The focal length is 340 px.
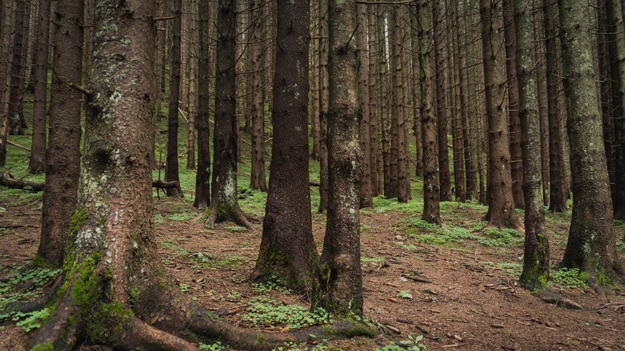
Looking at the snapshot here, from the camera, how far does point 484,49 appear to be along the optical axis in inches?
434

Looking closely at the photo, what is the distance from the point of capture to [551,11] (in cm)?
1266

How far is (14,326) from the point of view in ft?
8.55

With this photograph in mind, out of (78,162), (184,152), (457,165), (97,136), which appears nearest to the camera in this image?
(97,136)

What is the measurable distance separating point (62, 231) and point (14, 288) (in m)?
0.82

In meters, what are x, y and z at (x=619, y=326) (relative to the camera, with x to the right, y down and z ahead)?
(4.00, 1.97, 4.41)

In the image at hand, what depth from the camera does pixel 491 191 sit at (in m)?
10.5

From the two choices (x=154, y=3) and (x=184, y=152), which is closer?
(x=154, y=3)

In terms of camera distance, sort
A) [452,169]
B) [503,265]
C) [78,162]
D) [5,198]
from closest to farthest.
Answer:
[78,162], [503,265], [5,198], [452,169]

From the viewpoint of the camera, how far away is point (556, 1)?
21.3 feet

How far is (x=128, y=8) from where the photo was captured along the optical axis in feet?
9.84

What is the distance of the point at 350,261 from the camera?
3.54 meters

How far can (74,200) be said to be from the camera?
4321 mm

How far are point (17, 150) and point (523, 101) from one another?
2222 centimetres

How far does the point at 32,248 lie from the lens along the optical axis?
18.7 feet

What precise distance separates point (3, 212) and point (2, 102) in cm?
1184

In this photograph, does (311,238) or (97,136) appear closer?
(97,136)

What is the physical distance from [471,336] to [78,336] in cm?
395

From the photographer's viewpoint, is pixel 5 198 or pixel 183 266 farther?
pixel 5 198

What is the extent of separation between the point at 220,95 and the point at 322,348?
7.64 m

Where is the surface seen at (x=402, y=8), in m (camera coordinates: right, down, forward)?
(5.22, -9.67, 19.66)

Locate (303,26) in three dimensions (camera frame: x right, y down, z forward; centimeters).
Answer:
(-14, -224, 508)

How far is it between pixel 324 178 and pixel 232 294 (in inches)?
308
